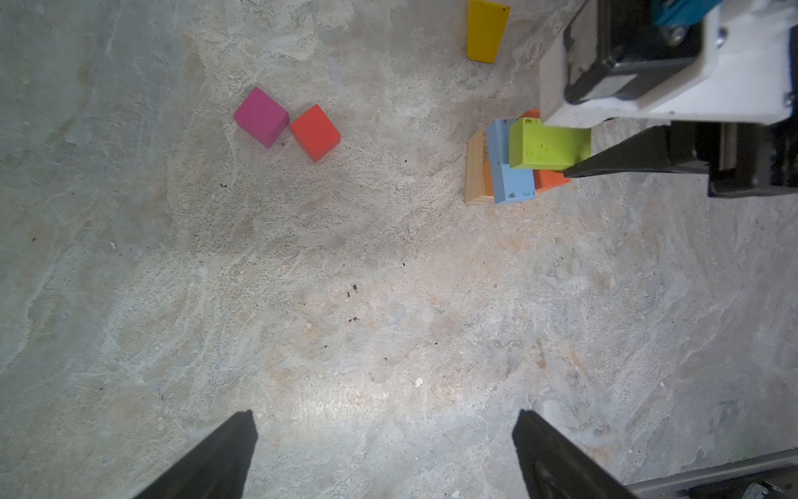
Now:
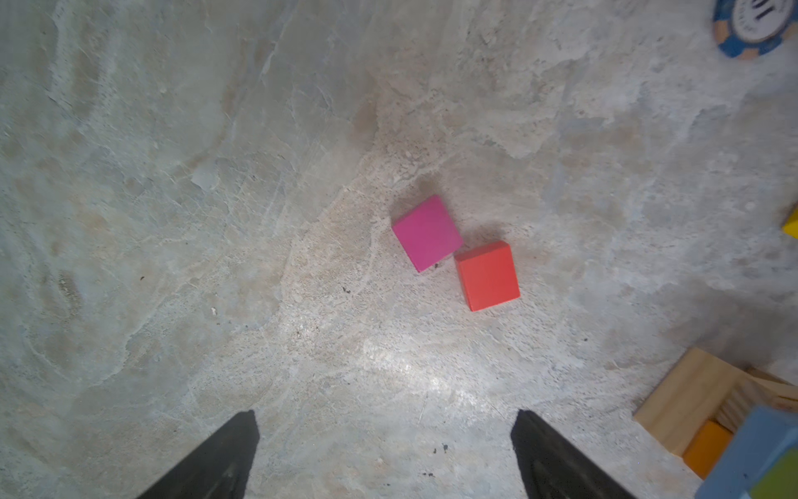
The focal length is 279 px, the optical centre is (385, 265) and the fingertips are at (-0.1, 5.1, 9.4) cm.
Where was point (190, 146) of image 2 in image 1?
[59, 116]
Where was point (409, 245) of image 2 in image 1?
[252, 128]
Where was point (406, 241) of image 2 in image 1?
[249, 125]
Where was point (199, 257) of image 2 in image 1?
[87, 201]
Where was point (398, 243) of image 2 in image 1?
[248, 136]
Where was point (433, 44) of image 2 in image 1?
[221, 10]
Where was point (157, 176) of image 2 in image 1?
[33, 146]
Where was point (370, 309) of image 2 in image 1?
[248, 193]
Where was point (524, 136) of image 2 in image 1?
[301, 47]
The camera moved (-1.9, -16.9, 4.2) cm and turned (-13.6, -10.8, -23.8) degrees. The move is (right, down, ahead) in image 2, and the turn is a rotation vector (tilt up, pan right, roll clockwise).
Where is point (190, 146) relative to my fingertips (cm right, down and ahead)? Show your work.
In image 1: (59, 116)
Lens distortion: small
Corrected for the turn = (59, 116) rotated by (13.6, 10.8, 23.8) degrees = (206, -67)
Shift in y = -67 − 146 = -213 px
Pixels from centre = -67 − 265 = -332 px
Depth = (focal length × move down − pixels from centre × move ahead) / shift = (279 × (-16.9) − (-332) × 4.2) / (-213) = (-4715.1 − (-1394.4)) / (-213) = -3320.7 / (-213) = 15.6 cm
Right of the camera ≈ -10.9 cm
Down from the camera ≈ -6.2 cm
Offset = (right, down, depth) − fingertips = (-10.9, -6.2, 15.6) − (-0.1, 5.1, 9.4) = (-10.8, -11.3, 6.2) cm
Between the fingers? no
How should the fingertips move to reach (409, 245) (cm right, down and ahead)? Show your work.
In image 1: (252, 128)
Lens distortion: small
Corrected for the turn = (252, 128) rotated by (13.6, 10.8, 23.8) degrees = (380, 6)
Shift in y = 6 − 245 = -239 px
Pixels from centre = 6 − 265 = -259 px
Depth = (focal length × move down − pixels from centre × move ahead) / shift = (279 × (-16.9) − (-259) × 4.2) / (-239) = (-4715.1 − (-1087.8)) / (-239) = -3627.3 / (-239) = 15.2 cm
Right of the camera = (x − centre x) × depth / focal length = (409 − 385) × 15.2 / 279 = 1.3 cm
Down from the camera = (y − centre y) × depth / focal length = (245 − 265) × 15.2 / 279 = -1.1 cm
Offset = (right, down, depth) − fingertips = (1.3, -1.1, 15.2) − (-0.1, 5.1, 9.4) = (1.4, -6.2, 5.8) cm
Between the fingers? no
